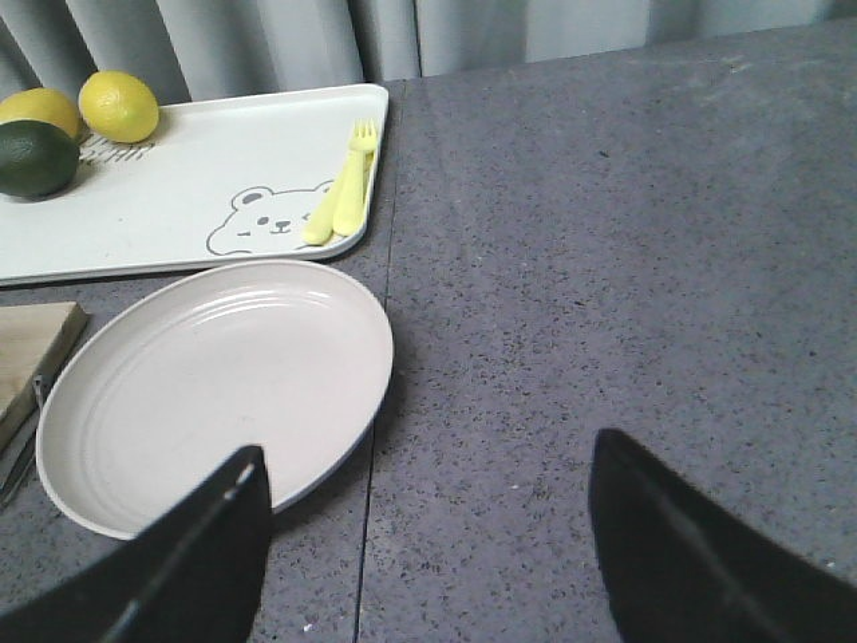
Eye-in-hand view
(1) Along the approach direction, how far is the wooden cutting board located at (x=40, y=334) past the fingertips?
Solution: Approx. 30.4 cm.
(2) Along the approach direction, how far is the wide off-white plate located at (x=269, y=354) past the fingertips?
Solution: Approx. 27.5 cm.
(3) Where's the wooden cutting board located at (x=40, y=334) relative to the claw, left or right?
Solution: The answer is left.
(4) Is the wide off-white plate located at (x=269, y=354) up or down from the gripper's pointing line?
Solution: Shift down.
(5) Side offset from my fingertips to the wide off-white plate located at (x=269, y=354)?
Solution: Looks like 10.1 cm left.
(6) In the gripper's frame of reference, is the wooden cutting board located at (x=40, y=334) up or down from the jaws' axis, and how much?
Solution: Go 10.0 cm down.
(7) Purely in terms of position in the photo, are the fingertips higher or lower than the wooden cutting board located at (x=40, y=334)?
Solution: The fingertips are lower in the photo.
